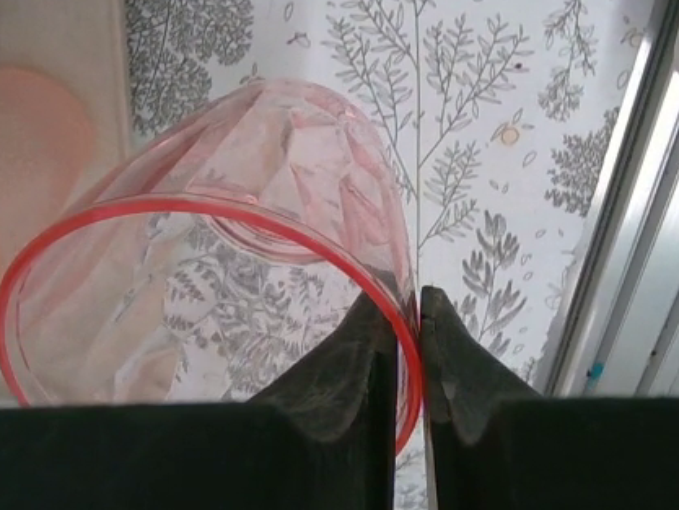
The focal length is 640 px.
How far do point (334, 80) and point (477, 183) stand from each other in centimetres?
7.9

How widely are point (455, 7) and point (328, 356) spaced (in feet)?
0.617

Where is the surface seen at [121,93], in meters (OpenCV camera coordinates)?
(-0.092, -0.069, 0.276)

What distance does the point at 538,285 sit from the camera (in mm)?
312

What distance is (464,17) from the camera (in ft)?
0.799

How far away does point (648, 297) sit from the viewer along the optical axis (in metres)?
0.309

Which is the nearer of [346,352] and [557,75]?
[346,352]

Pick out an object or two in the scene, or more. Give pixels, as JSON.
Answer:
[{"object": "pink glass", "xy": [214, 263]}]

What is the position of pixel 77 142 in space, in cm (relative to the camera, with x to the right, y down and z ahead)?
(-11.3, -4.9, 28.4)

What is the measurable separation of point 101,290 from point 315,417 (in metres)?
0.101

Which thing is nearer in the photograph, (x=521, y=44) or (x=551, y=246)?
(x=521, y=44)

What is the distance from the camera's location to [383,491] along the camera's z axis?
0.309ft

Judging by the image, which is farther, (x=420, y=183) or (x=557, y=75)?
(x=420, y=183)

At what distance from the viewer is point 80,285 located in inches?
5.93

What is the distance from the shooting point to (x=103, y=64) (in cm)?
27.0

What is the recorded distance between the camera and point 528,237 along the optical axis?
29.7 centimetres

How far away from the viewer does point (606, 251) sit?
0.296 meters

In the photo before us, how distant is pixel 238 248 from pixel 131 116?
0.349 ft
